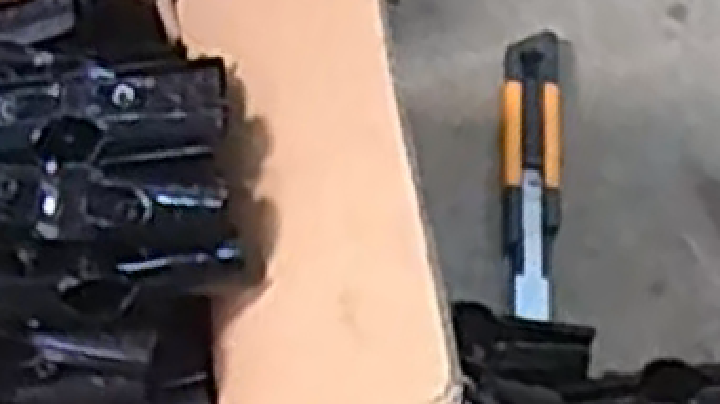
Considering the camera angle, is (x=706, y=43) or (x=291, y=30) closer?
(x=291, y=30)

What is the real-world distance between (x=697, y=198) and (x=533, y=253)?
4.01 inches

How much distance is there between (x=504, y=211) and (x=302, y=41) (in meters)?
0.240

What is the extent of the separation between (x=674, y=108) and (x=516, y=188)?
0.112m

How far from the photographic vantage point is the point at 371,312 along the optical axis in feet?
1.977

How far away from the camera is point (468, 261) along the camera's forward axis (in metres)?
0.847

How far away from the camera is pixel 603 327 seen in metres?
0.828

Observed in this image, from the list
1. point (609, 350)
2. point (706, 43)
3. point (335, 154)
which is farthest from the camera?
point (706, 43)

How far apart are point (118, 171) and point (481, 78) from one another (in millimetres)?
323

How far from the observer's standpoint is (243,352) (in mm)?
656

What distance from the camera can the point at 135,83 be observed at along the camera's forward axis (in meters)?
0.677

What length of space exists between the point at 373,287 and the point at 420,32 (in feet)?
1.099

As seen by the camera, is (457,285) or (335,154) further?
(457,285)

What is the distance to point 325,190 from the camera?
2.076 feet

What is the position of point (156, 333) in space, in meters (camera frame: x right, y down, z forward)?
(-0.085, 0.056, 0.632)

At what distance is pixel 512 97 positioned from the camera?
2.882 feet

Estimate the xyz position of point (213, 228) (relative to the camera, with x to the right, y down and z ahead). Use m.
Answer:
(-0.062, 0.011, 0.641)

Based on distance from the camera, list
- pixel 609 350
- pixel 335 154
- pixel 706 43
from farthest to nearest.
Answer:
1. pixel 706 43
2. pixel 609 350
3. pixel 335 154

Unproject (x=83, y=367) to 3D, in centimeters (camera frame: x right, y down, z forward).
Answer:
(-11.7, 7.0, 63.4)

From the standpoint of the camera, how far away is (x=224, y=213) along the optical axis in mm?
655

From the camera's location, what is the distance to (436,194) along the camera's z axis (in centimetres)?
87.0

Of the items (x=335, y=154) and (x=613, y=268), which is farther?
(x=613, y=268)

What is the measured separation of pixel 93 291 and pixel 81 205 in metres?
0.037
